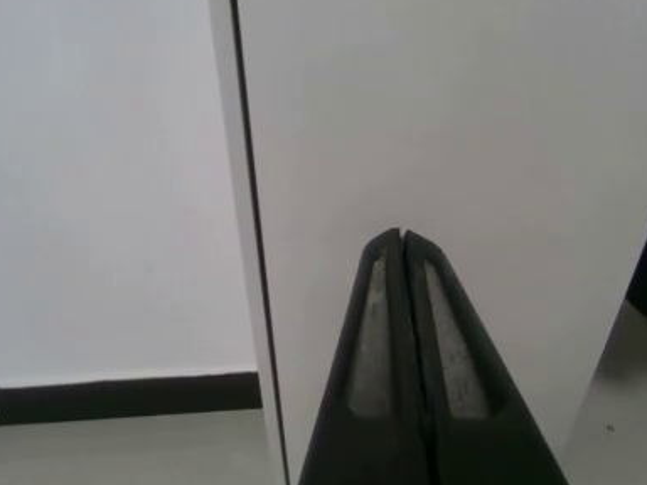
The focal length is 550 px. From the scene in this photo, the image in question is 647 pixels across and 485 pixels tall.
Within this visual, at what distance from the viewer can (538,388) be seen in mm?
406

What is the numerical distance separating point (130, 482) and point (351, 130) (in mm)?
642

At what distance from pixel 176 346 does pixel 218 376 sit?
72mm

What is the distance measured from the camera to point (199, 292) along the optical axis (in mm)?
696

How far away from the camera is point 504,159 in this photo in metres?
0.293

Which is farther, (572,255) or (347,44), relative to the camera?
(572,255)

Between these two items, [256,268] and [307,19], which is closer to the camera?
[307,19]

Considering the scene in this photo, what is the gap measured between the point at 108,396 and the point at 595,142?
0.704 m

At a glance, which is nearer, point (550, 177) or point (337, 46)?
point (337, 46)

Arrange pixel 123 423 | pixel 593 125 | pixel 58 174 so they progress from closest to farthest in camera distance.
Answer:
pixel 593 125
pixel 58 174
pixel 123 423

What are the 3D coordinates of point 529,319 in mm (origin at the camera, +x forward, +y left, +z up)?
(363, -139, -52)

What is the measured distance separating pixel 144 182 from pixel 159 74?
120 millimetres

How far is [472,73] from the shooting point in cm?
26.5

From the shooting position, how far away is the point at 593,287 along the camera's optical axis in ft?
1.160

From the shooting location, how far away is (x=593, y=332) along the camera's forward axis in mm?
378

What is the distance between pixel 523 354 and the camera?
1.250 feet

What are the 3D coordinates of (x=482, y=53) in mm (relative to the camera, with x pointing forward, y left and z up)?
(261, -75, 89)

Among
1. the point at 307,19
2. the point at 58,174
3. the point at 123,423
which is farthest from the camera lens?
the point at 123,423

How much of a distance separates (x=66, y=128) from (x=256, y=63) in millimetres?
399

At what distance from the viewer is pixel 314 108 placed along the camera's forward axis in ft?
0.873

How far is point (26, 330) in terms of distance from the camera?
0.716 m

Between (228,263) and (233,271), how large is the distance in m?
0.012

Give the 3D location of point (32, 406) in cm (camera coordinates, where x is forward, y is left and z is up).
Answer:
(77.2, 39.8, -22.7)
